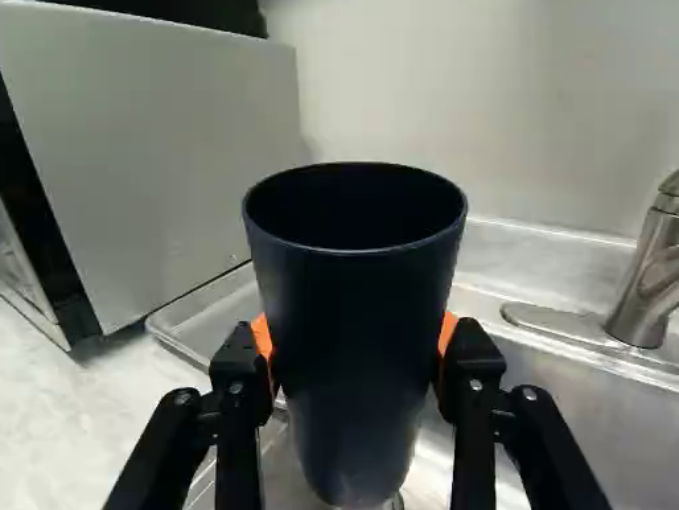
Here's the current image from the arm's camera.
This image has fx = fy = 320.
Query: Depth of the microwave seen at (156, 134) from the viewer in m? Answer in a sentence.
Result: In camera coordinates, the microwave seen at (156, 134) has a depth of 0.330 m.
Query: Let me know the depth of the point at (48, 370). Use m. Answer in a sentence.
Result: Looking through the camera, the point at (48, 370) is about 0.343 m away.
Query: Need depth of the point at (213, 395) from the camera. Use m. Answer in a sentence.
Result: The distance between the camera and the point at (213, 395) comes out to 0.129 m.
